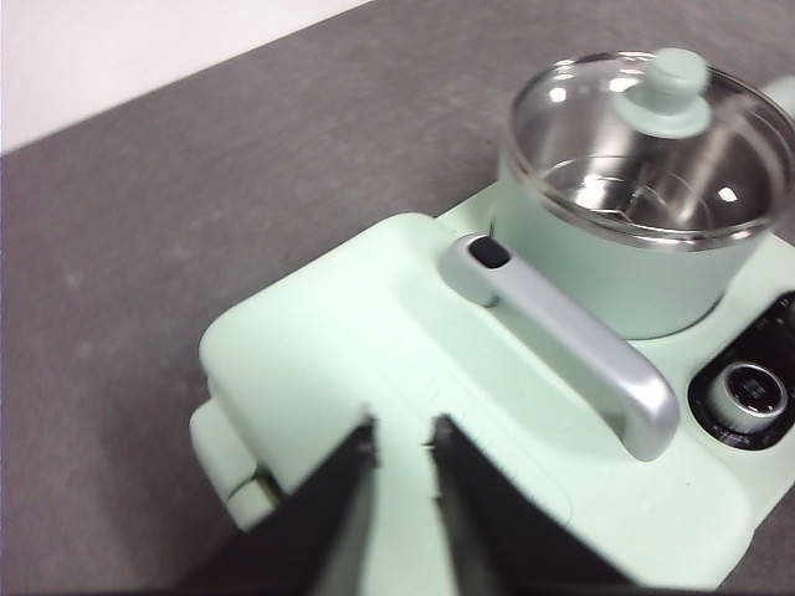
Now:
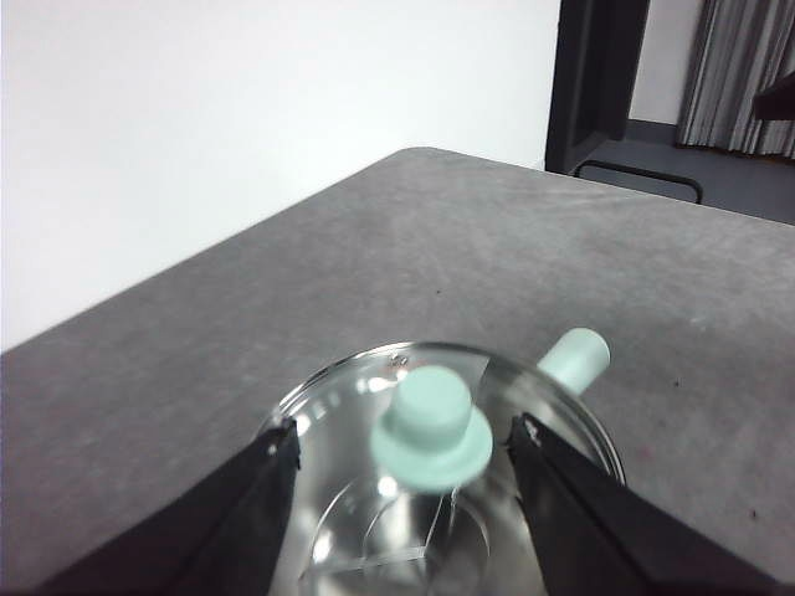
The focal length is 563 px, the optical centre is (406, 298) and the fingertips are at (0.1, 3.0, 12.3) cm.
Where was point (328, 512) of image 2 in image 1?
[550, 174]
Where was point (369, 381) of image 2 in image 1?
[610, 81]
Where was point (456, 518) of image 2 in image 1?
[636, 205]
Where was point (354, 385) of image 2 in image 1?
[598, 83]
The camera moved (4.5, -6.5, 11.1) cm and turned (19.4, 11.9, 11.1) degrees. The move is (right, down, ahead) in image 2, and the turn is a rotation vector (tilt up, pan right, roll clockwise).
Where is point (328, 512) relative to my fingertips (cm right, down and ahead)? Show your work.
Same point in image 1: (550, 174)
Lens distortion: small
Corrected for the turn = (550, 174) rotated by (-19.4, -11.9, -11.1) degrees = (421, 354)
Shift in y = 354 - 512 = -158 px
Pixels from centre = 354 - 298 = 56 px
Depth = (focal length × move down - pixels from centre × move ahead) / shift = (563 × (-6.5) - 56 × 11.1) / (-158) = (-3659.5 - 621.6) / (-158) = -4281.1 / (-158) = 27.1 cm
Right of the camera = (x - centre x) × depth / focal length = (328 - 406) × 27.1 / 563 = -3.8 cm
Down from the camera = (y - centre y) × depth / focal length = (512 - 298) × 27.1 / 563 = 10.3 cm
Offset = (right, down, depth) - fingertips = (-3.8, 10.3, 27.1) - (0.1, 3.0, 12.3) = (-3.9, 7.3, 14.8) cm
Between the fingers? no
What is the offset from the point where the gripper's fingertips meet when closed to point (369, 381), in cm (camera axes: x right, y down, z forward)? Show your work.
Same point in image 1: (610, 81)
Lens distortion: small
Corrected for the turn = (610, 81) rotated by (-19.4, -11.9, -11.1) degrees = (453, 266)
Shift in y = 266 - 381 = -115 px
Pixels from centre = 266 - 298 = -32 px
Depth = (focal length × move down - pixels from centre × move ahead) / shift = (563 × (-6.5) - (-32) × 11.1) / (-115) = (-3659.5 - (-355.2)) / (-115) = -3304.3 / (-115) = 28.7 cm
Right of the camera = (x - centre x) × depth / focal length = (369 - 406) × 28.7 / 563 = -1.9 cm
Down from the camera = (y - centre y) × depth / focal length = (381 - 298) × 28.7 / 563 = 4.2 cm
Offset = (right, down, depth) - fingertips = (-1.9, 4.2, 28.7) - (0.1, 3.0, 12.3) = (-2.0, 1.2, 16.4) cm
Between the fingers? no
